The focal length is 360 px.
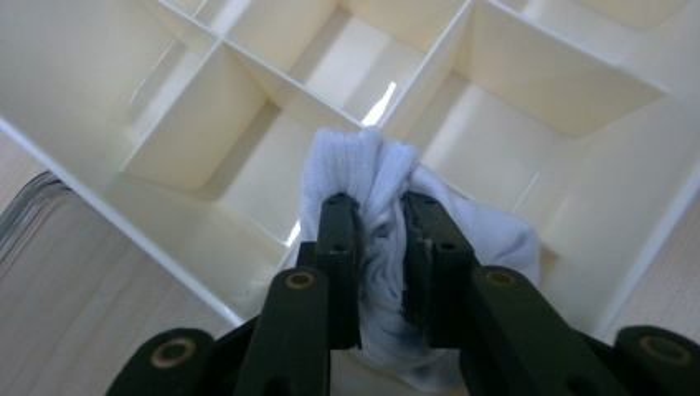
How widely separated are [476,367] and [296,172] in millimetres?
114

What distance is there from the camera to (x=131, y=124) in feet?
0.57

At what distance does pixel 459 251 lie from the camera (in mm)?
72

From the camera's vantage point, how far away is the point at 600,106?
123mm

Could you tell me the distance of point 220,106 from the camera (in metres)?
0.14

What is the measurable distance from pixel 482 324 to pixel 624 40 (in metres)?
0.16

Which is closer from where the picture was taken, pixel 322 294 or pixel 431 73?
pixel 322 294

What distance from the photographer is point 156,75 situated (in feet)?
0.58

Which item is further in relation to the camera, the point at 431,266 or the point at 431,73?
the point at 431,73

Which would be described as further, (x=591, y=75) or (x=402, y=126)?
(x=402, y=126)

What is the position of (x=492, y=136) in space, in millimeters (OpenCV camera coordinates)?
(62, -27, 154)

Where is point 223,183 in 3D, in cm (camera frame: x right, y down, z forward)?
(-5.8, -0.7, 16.4)

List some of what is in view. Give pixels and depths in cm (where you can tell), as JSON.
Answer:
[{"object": "bunched white cloth", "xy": [364, 162]}, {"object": "box", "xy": [537, 75], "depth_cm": 12.9}]

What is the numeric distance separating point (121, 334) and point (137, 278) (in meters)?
0.03

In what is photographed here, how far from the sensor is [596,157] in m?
0.13

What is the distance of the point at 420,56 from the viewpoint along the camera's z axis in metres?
0.16

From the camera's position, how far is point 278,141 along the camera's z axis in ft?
0.54

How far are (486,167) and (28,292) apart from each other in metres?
0.22
